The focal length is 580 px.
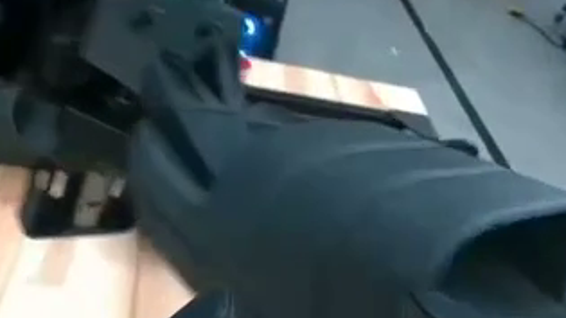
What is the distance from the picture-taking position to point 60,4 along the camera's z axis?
21.7 centimetres

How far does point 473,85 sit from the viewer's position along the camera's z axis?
10.325 feet

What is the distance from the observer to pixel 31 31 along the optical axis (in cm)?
22.1

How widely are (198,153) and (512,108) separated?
3.12 m

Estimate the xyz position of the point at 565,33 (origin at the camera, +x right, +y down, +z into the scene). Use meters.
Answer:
(1.846, -0.817, 3.912)

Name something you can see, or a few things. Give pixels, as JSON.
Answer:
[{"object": "sandal", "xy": [371, 277]}]

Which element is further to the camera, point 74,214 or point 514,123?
point 514,123

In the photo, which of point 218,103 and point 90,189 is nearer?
point 218,103

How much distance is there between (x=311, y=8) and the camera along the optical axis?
3441mm

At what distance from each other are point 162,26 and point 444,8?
410.6 cm

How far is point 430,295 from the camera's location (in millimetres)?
97

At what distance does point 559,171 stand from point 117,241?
2551 mm

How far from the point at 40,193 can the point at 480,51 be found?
3.62 metres

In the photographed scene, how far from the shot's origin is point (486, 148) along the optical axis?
2658 millimetres

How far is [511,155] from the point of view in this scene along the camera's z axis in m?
2.67

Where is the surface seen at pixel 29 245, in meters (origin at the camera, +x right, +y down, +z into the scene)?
(-0.221, 0.075, 0.502)

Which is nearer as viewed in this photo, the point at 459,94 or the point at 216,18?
the point at 216,18

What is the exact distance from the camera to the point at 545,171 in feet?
8.62
